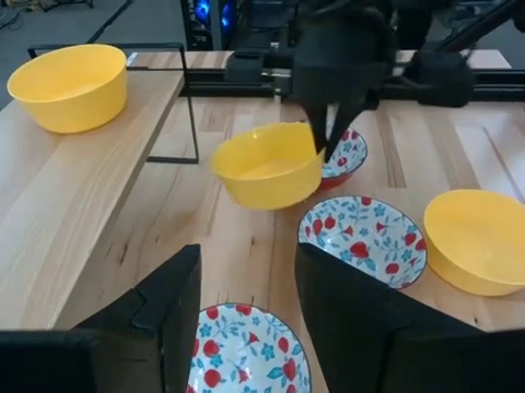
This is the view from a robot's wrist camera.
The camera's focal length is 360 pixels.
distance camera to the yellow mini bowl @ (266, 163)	41.6 centimeters
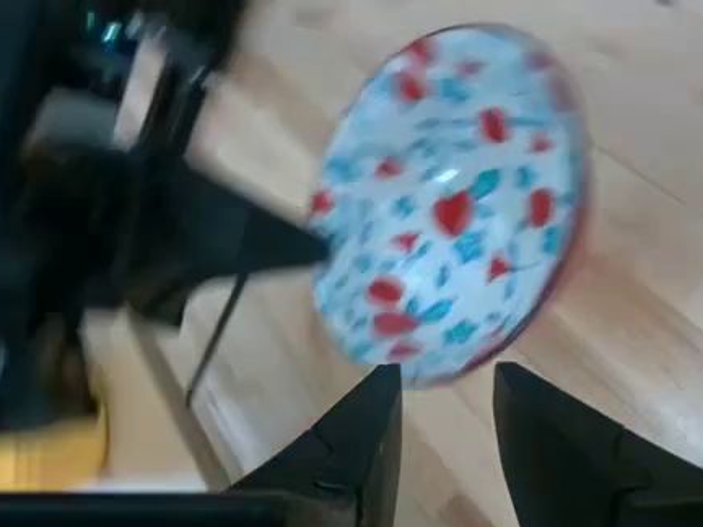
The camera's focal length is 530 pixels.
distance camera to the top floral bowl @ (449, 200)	21.7 centimeters
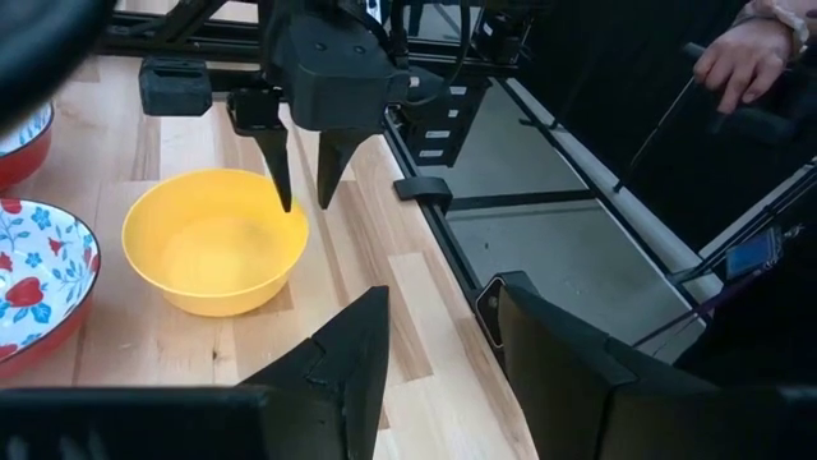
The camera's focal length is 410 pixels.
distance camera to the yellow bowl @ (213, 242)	32.8 centimeters
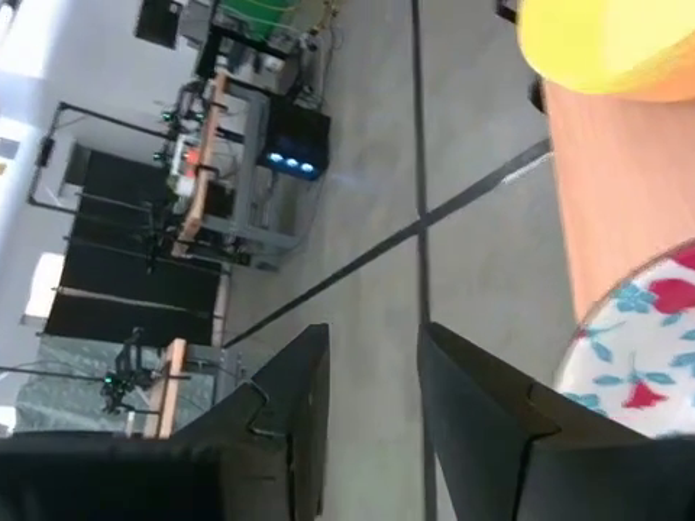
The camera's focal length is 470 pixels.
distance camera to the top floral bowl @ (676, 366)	13.1 centimeters
